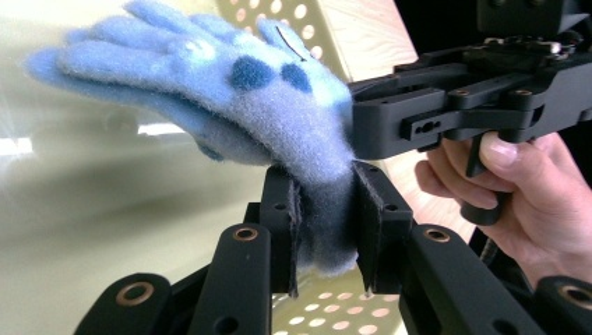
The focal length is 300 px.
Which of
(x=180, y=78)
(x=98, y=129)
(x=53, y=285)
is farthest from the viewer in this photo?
(x=98, y=129)

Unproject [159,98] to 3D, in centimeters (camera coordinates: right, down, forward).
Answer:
(-4.0, -2.0, 8.8)

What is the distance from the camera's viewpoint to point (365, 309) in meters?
0.171

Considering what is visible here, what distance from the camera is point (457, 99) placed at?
0.425 feet

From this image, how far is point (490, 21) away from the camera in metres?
0.173

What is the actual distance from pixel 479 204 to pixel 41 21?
0.885 ft

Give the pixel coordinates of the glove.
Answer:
[267,98]

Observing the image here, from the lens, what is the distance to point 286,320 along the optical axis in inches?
7.07

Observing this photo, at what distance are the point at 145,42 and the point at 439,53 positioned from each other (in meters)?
0.168

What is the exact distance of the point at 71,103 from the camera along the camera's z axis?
0.149m

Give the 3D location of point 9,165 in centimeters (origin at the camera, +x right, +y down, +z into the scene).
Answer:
(-12.0, -0.1, 12.6)

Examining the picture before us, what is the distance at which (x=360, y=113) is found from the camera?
0.119 m

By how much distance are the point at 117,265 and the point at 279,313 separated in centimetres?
9.8

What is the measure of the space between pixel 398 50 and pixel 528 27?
0.424m

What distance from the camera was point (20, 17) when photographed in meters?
0.144

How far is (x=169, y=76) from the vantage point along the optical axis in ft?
0.269

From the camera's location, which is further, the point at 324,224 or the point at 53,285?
the point at 53,285

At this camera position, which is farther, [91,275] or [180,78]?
[91,275]
